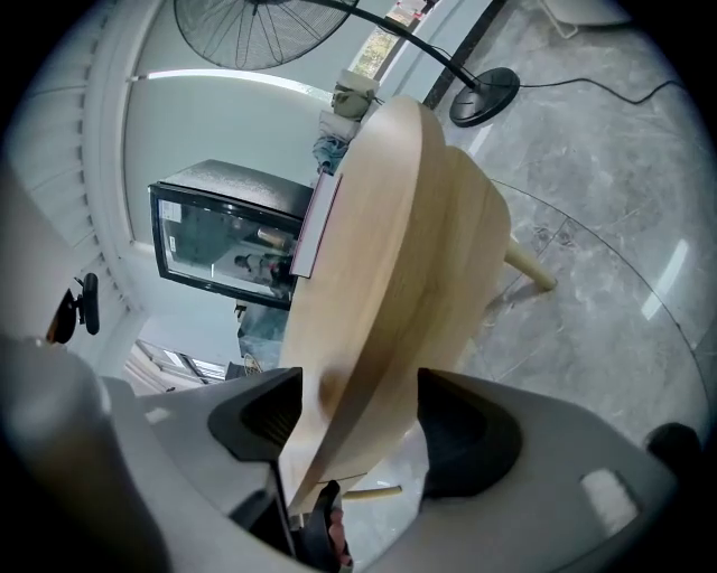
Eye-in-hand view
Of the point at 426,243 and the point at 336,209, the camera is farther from the point at 336,209.
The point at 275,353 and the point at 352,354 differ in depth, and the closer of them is the point at 352,354.
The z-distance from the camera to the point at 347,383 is 6.1cm.
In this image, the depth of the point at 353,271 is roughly 8.5cm.
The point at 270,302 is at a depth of 64.3cm.
